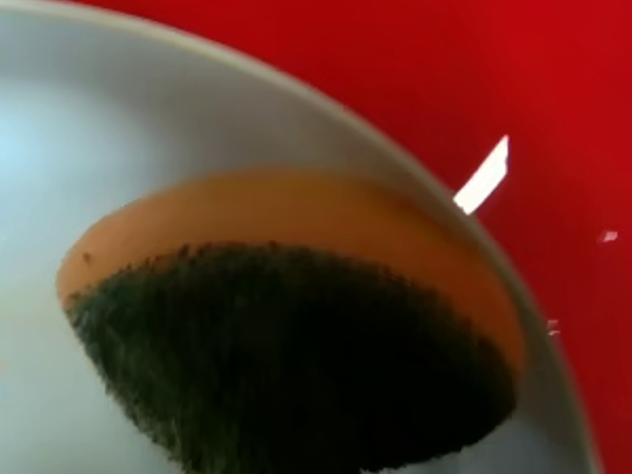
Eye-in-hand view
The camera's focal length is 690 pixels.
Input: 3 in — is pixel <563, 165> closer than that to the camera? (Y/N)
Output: N
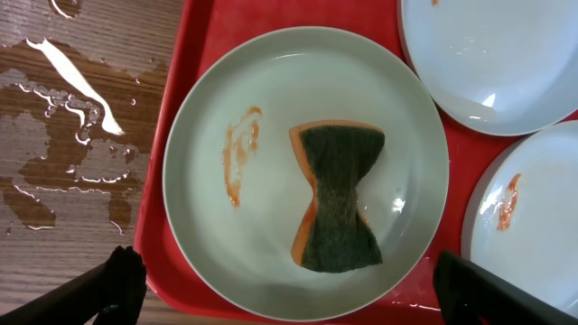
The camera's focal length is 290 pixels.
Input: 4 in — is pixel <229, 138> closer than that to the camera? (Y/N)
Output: N
